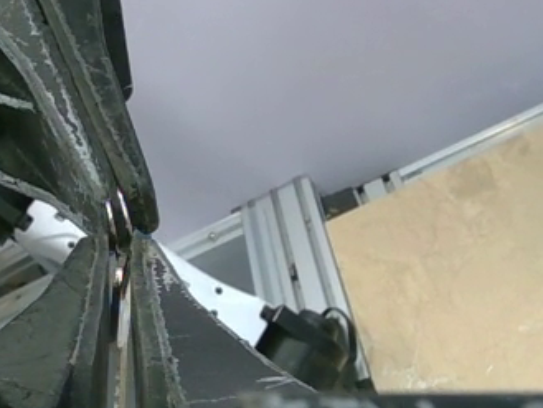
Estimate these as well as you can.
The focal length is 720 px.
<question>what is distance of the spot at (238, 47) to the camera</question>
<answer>72.8cm.</answer>
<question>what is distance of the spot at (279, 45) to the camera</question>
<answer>73.2cm.</answer>
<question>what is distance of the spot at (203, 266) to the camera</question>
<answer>84.5cm.</answer>
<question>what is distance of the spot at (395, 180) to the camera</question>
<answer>83.1cm.</answer>
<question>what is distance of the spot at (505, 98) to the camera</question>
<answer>80.4cm.</answer>
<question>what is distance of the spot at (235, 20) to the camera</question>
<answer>70.6cm.</answer>
